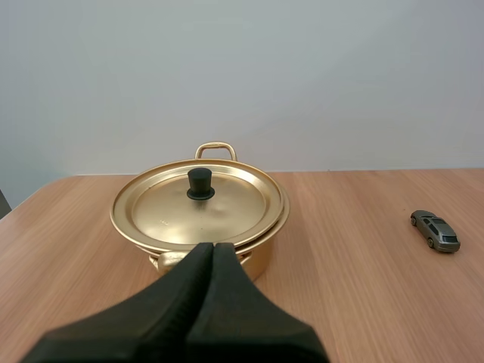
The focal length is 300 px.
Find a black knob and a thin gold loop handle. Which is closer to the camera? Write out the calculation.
Black knob: pixel (200, 190), depth ≈ 28.9 cm
Thin gold loop handle: pixel (210, 145), depth ≈ 39.4 cm
Compare the depths: 28.9 < 39.4
Answer: black knob
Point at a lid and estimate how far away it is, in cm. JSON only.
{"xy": [182, 204], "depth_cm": 28.4}
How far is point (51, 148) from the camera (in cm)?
48.5
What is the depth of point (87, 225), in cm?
37.8
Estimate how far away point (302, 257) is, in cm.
31.7
